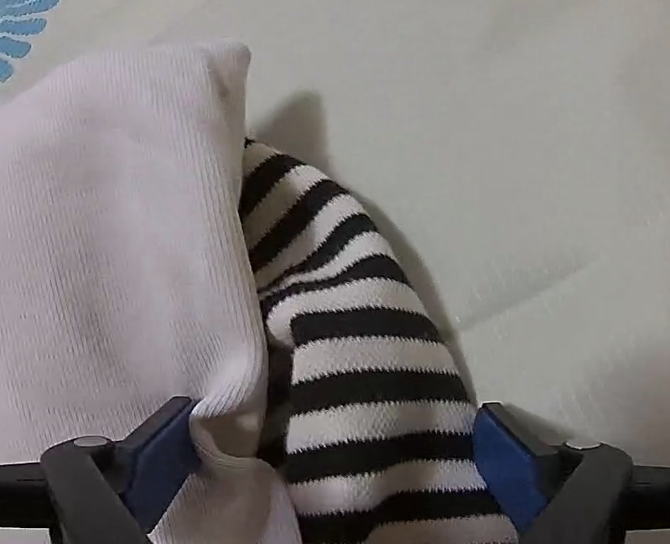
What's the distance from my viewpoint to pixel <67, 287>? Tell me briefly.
Somewhere near 165 mm.
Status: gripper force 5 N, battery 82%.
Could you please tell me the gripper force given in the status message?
5 N
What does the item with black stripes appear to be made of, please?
Knitted fabric
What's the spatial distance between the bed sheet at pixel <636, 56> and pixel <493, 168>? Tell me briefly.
About 65 mm.
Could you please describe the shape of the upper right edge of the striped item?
It curves outward in a smooth, rounded arc as it goes down.
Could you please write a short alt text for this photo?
Two gripper fingers reach toward a plain white cloth and a striped cloth lying on a pale sheet.
